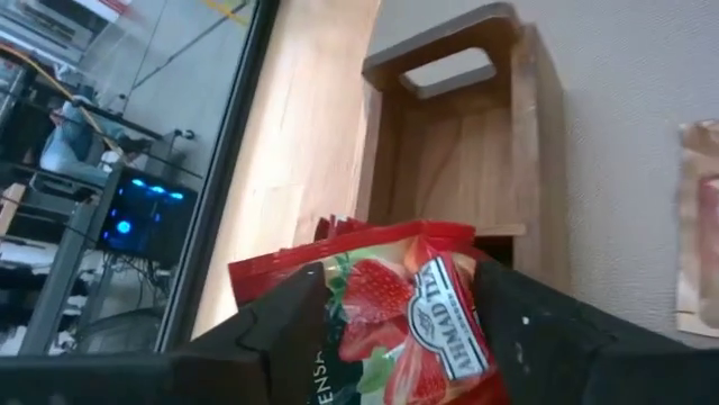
Robot gripper question: is the wooden tray seen at (465, 161) more than 20 cm from the fingertips in a straight line? Yes or no? No
If the red strawberry tea sachet seen at (406, 354) is the reference, is the wooden tray seen at (465, 161) farther from the camera or closer? farther
in the photo, does the red strawberry tea sachet seen at (406, 354) have to go down or up to get to the wooden tray seen at (465, 161)? up
